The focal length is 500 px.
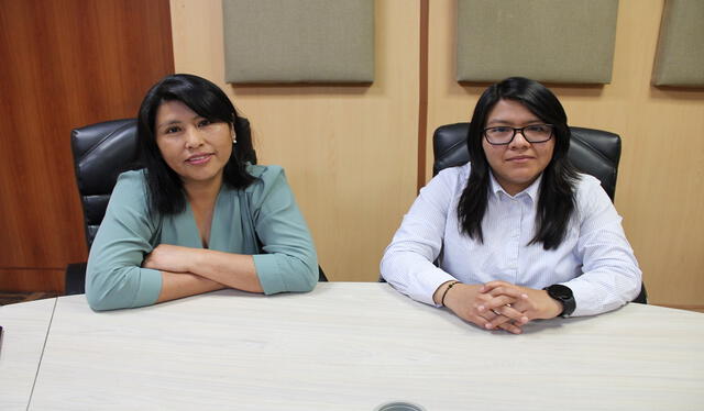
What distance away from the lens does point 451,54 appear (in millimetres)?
2184

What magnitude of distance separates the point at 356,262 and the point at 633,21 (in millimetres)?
1618

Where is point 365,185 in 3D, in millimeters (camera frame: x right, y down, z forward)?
(65, -96, 2350)

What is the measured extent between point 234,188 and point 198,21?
118cm

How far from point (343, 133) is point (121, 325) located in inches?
56.8

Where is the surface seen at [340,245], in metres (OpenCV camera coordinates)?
(-0.06, 0.20, 2.45)

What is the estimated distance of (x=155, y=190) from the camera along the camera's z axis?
4.31ft

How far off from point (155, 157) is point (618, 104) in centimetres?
193

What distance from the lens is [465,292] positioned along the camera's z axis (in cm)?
107

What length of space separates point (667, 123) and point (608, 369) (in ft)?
5.74

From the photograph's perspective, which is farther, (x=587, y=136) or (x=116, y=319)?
(x=587, y=136)

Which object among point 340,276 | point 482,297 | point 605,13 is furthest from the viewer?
point 340,276

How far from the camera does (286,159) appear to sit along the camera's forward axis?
7.67 ft

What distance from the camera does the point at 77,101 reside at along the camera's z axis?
246 cm

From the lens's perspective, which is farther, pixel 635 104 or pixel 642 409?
pixel 635 104

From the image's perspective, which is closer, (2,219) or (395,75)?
(395,75)

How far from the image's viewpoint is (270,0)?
209 cm

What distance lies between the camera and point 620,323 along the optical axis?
104 centimetres

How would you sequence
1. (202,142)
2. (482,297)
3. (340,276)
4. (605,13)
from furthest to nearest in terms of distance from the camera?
1. (340,276)
2. (605,13)
3. (202,142)
4. (482,297)

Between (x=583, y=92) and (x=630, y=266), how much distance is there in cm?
124

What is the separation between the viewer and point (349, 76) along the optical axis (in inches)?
85.2

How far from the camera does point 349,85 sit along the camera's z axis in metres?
2.23

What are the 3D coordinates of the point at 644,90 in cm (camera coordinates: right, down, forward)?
(128, -50, 217)
